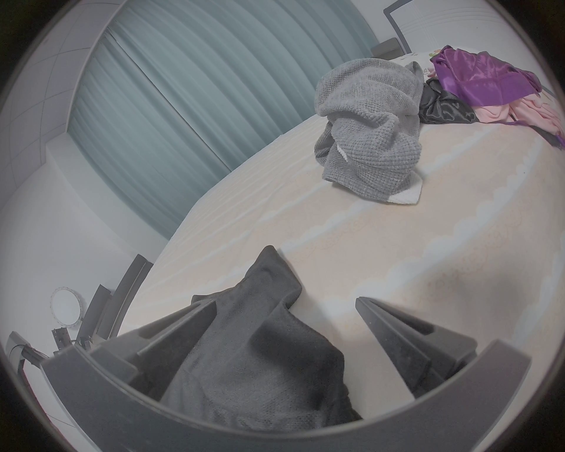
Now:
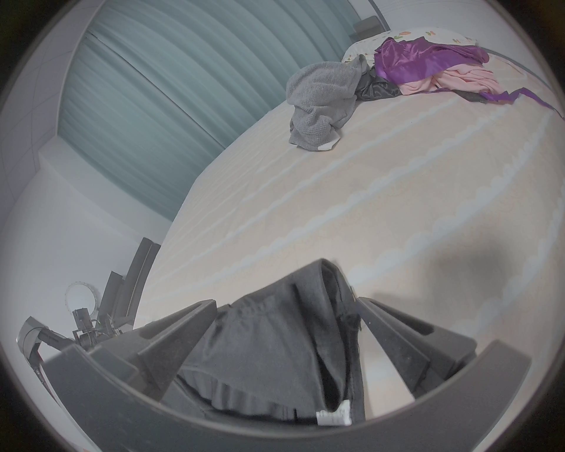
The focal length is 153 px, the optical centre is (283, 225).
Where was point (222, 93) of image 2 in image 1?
[232, 112]
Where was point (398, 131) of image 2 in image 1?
[516, 188]
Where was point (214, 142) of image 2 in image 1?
[220, 163]
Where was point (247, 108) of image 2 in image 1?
[257, 131]
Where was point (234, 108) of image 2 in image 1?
[244, 130]
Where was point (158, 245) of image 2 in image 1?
[151, 264]
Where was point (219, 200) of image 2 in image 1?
[206, 248]
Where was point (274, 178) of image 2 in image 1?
[293, 244]
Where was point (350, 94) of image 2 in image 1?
[416, 110]
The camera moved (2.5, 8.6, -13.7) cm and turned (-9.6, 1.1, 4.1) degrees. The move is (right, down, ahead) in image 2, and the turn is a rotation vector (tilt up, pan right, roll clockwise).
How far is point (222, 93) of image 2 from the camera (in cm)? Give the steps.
Same point in image 1: (232, 112)
Lens distortion: too large to triangulate
Depth ≈ 99.5 cm
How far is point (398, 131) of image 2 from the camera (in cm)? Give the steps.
Same point in image 1: (516, 188)
Lens distortion: too large to triangulate
Depth ≈ 16.8 cm
